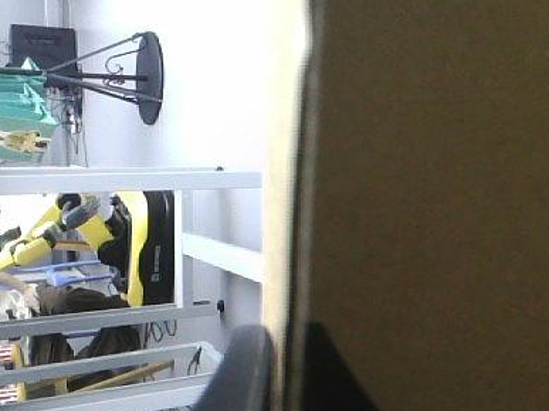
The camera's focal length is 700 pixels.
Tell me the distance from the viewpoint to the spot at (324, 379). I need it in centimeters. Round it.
Somewhere near 10 cm.
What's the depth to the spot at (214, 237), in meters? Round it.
It's roughly 2.69 m from the lens.
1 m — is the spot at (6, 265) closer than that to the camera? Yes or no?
No.
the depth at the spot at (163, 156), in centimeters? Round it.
Maybe 341 cm.
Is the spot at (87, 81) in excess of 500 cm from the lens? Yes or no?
No.
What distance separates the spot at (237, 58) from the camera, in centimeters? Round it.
It's roughly 258 cm from the lens.
